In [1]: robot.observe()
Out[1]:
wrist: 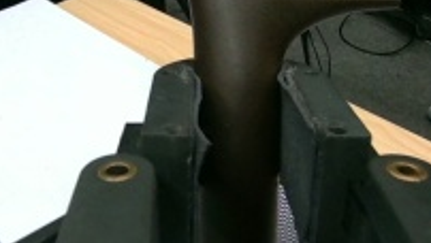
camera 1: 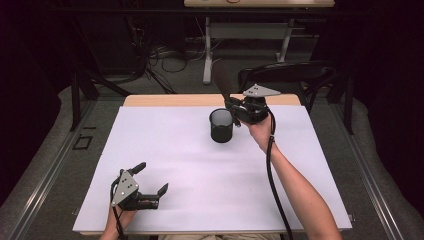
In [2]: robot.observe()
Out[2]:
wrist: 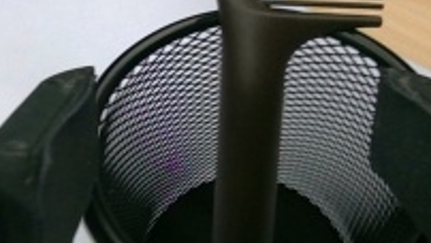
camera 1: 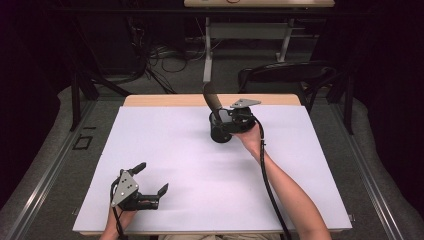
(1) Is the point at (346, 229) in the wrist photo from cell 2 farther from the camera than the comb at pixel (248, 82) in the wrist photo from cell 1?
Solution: Yes.
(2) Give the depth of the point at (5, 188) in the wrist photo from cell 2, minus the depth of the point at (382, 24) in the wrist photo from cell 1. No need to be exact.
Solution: -168 cm.
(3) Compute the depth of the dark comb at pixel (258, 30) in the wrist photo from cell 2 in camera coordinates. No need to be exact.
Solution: 9 cm.
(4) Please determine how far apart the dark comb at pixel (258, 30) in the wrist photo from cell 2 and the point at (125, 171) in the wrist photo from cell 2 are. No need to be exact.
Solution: 8 cm.
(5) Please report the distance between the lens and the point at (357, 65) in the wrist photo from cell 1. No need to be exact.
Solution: 156 cm.
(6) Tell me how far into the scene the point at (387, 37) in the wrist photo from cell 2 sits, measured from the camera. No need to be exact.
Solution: 30 cm.
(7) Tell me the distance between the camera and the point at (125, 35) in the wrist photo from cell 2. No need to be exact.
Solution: 28 cm.
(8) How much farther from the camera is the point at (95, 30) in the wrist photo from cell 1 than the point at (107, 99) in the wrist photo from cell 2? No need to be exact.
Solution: 38 cm.
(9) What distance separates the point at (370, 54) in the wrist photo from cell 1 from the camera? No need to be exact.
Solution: 161 cm.
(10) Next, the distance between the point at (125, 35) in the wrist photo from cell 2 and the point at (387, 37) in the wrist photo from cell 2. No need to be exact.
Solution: 17 cm.
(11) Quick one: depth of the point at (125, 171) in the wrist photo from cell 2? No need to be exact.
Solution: 15 cm.
